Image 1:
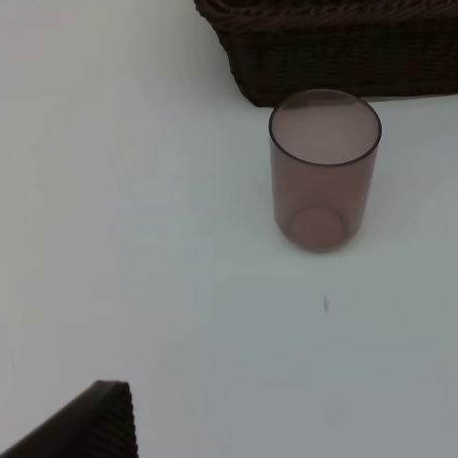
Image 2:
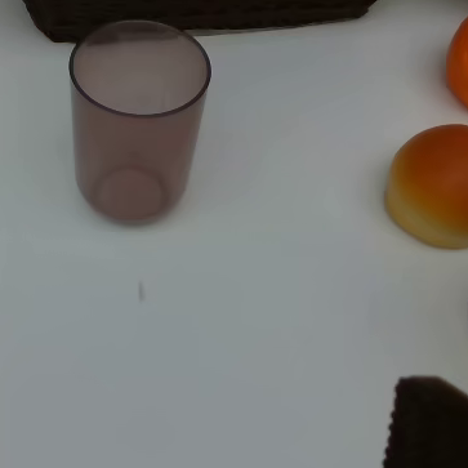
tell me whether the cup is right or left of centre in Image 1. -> right
